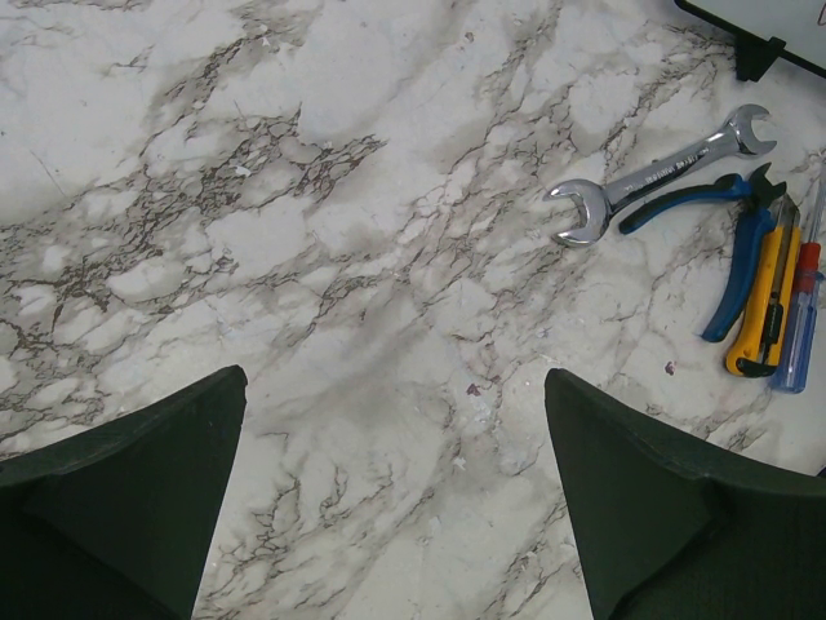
[request] What's the forward offset of the whiteboard at (795, 22) from the fingertips along the tool axis? In inches, please.
[reply] 13.0 inches
[request] How should I move, left or right, to get my gripper in line with the wrench at (598, 203)?
[reply] Right
[request] Compute the distance along the gripper's forward axis from the finger tips to the wrench at (598, 203). In inches, please.
[reply] 8.2 inches
[request] Along the tool's pointing axis, how far past the tip is the yellow utility knife at (753, 355)? In inches, please.
[reply] 5.2 inches
[request] I need to know whether the screwdriver at (790, 377) is less than 8 inches from the hand's fingertips. Answer yes or no.
[reply] No
[request] Relative to my fingertips, how far to the side is the yellow utility knife at (753, 355)? In inches, please.
[reply] 9.9 inches to the right
